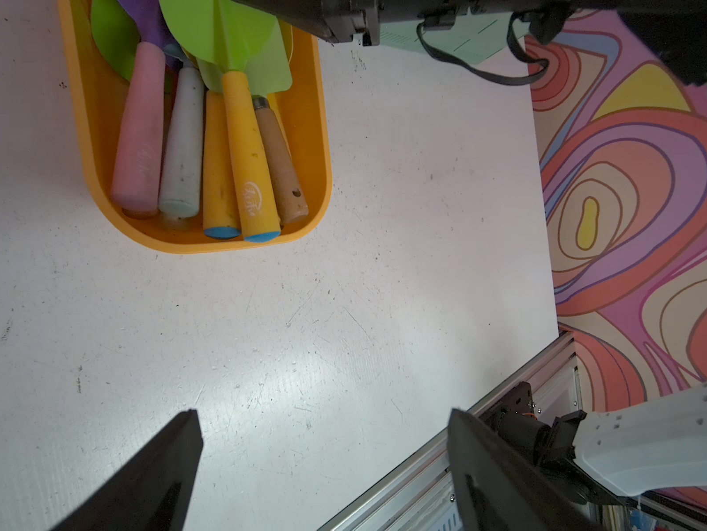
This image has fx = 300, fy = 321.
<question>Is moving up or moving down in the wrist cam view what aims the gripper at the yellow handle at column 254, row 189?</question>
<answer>Up</answer>
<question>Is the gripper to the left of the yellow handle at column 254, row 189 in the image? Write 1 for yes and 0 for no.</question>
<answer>0</answer>
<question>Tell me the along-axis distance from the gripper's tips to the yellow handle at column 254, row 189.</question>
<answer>13.4 cm</answer>
